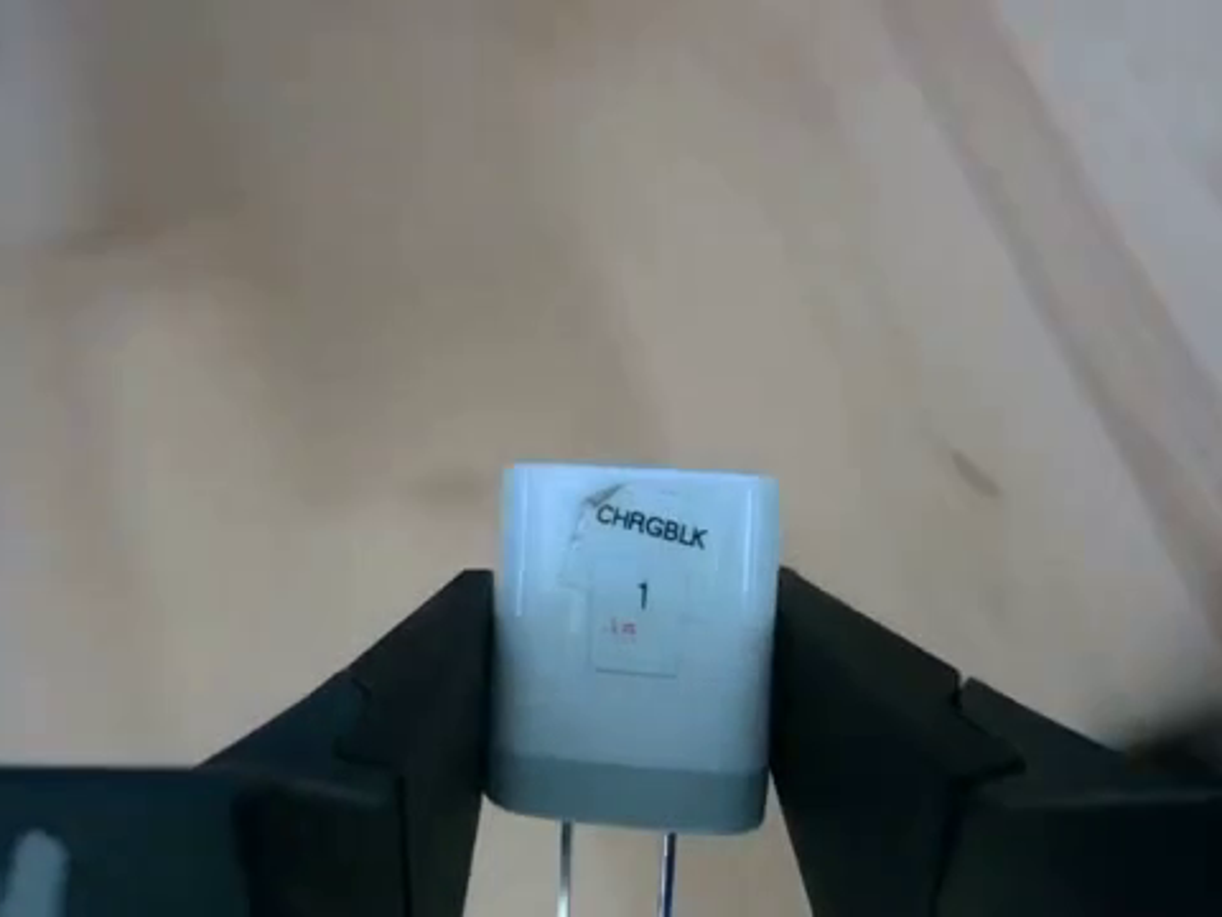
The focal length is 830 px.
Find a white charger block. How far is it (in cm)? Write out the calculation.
Pixel: (642, 546)
Edges: (624, 823), (643, 470)
Apparent size = sqrt((643 - 624)**2 + (823 - 470)**2) = 354 px
True size ~ 3.7 cm
Distance = focal length * true size / apparent size = 830 * 3.7 / 354 = 8.7 cm
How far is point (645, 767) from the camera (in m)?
0.085
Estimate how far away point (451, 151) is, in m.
0.228
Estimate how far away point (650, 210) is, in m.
0.214
